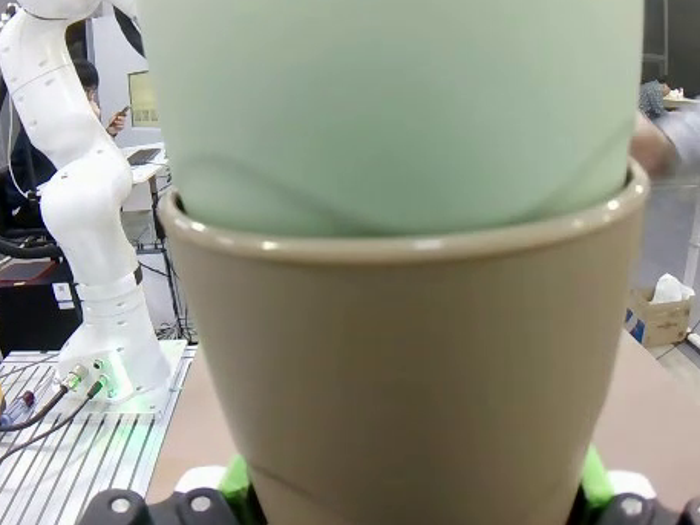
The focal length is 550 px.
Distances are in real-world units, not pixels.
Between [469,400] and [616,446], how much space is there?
524mm

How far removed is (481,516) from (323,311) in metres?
0.044

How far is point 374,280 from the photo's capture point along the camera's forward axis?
63 mm

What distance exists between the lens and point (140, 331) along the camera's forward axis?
2.833ft

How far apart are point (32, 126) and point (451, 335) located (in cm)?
83.2

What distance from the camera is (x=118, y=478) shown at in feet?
2.279

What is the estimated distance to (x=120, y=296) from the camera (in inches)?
32.53

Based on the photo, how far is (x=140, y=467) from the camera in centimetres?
71.6

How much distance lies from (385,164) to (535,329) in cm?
2.8

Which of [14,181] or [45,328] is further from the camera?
[14,181]

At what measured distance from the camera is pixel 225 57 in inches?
2.47

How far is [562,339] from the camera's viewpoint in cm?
6.9

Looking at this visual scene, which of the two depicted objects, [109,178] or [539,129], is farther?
[109,178]

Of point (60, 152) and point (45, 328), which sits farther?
point (45, 328)

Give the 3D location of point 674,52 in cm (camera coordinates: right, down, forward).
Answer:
(391.5, -255.9, 550.8)

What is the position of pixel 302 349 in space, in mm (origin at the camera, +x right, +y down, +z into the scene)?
(-6, 11, 70)

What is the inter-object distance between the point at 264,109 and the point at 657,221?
4147 millimetres

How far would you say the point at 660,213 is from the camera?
12.146 feet

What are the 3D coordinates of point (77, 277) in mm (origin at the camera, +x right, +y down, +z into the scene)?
(-435, 25, 803)

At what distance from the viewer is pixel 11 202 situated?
2.579 meters

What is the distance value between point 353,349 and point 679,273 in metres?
3.235

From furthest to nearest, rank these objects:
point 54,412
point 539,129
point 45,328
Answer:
point 45,328, point 54,412, point 539,129

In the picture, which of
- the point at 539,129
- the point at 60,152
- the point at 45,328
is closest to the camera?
the point at 539,129
